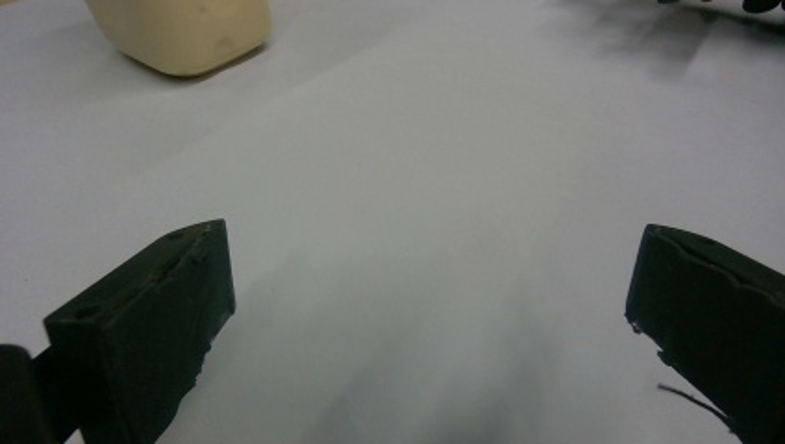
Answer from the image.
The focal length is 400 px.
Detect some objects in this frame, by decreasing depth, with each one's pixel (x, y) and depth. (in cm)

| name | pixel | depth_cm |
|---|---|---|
| beige plastic container | [173, 37] | 21.5 |
| black object | [715, 313] | 8.0 |
| black object | [121, 359] | 6.9 |

